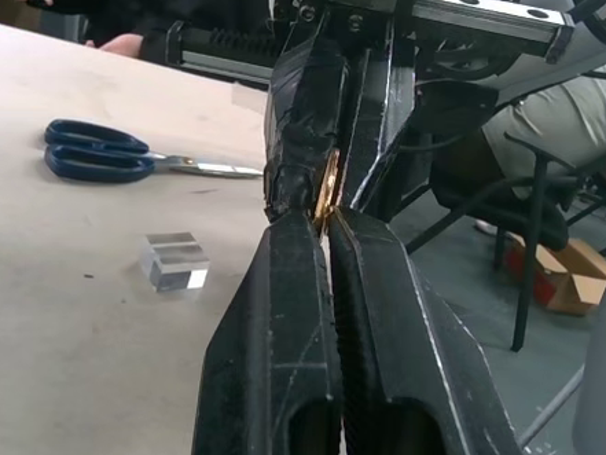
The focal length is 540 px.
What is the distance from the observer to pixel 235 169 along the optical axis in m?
0.43

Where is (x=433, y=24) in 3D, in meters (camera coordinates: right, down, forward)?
(0.036, -0.057, 0.150)

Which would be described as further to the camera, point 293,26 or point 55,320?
point 55,320

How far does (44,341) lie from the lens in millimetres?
230

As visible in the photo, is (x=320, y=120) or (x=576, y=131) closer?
(x=320, y=120)

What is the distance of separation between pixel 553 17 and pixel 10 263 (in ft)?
0.83

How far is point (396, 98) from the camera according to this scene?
0.13 metres

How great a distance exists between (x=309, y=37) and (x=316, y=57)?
14mm

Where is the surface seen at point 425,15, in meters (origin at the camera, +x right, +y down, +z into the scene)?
(0.034, -0.059, 0.148)

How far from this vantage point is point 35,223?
0.30 meters

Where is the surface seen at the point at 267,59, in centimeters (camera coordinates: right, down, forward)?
(-1.1, -5.3, 16.9)

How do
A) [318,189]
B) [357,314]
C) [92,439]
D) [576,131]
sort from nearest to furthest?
1. [357,314]
2. [318,189]
3. [92,439]
4. [576,131]

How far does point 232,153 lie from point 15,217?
21.0 centimetres

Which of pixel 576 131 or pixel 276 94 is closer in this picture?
pixel 276 94

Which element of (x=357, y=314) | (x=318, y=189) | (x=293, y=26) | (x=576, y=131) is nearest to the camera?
(x=357, y=314)

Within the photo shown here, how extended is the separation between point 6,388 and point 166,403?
6.2 centimetres

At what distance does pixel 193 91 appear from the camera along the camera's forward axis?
58.7 cm

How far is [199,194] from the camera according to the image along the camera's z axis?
0.39 metres

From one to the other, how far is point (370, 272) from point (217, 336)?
2.1 cm

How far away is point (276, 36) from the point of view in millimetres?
168

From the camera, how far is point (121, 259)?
0.30 m

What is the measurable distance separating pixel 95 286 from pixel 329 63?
0.20m

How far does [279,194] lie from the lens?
0.336 ft
